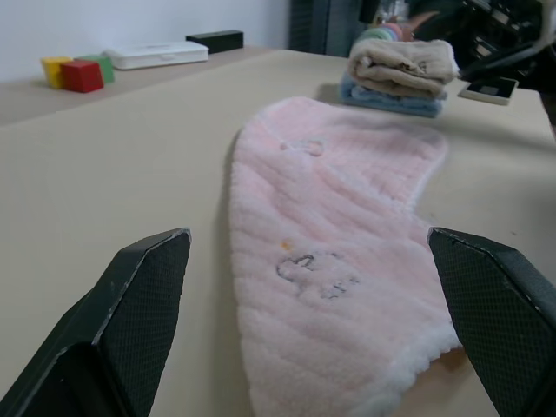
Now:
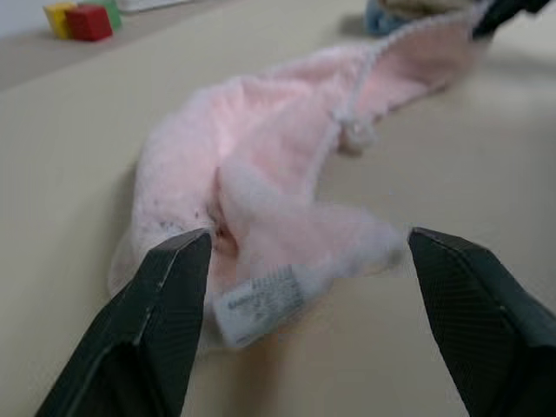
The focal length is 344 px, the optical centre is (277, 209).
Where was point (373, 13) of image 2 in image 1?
[346, 85]
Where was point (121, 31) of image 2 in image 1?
[112, 85]
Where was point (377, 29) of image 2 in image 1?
[349, 99]
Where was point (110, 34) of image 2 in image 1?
[101, 87]
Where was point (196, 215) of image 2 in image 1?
hidden
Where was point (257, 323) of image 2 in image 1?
moved
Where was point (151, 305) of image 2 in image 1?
on the gripper
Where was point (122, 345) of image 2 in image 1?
on the gripper
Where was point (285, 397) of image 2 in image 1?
out of view
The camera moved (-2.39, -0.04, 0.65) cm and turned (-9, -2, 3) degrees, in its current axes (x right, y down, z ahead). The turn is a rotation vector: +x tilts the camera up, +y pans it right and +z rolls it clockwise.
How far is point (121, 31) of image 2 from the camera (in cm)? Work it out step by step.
Match in image 1: (112, 85)
Lens distortion: small
Without the rotation = (112, 85) rotated by (9, 2, -3) degrees = (108, 32)
Shift in x = 108 - 121 = -13 px
Pixels from centre = 108 - 277 = -169 px
Depth = (focal length * move right - pixels from centre * move ahead) / shift = (344 * (-2.39) - (-169) * 0.65) / (-13) = (-822.16 - (-109.85)) / (-13) = -712.31 / (-13) = 54.8 cm
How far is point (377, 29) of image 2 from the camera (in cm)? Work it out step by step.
Match in image 1: (349, 99)
Lens distortion: small
Without the rotation = (349, 99) rotated by (9, 2, -3) degrees = (359, 30)
Shift in x = 359 - 377 = -18 px
Pixels from centre = 359 - 277 = 82 px
Depth = (focal length * move right - pixels from centre * move ahead) / shift = (344 * (-2.39) - 82 * 0.65) / (-18) = (-822.16 - 53.3) / (-18) = -875.46 / (-18) = 48.6 cm
